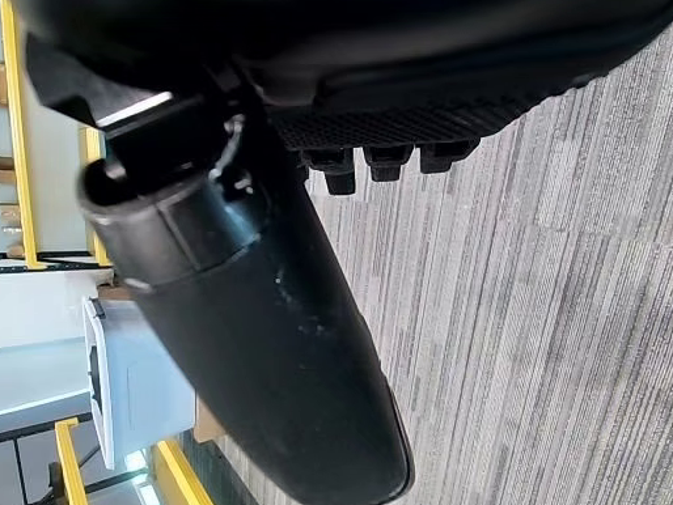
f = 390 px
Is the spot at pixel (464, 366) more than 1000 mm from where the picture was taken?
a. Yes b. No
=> b
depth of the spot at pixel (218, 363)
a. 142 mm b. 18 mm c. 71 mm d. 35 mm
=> c
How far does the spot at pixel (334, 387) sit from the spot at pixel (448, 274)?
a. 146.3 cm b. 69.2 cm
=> b
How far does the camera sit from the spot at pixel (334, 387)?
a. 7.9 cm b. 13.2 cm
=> a
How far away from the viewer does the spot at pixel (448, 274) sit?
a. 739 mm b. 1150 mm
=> a
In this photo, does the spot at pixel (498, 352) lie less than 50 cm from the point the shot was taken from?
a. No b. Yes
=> a
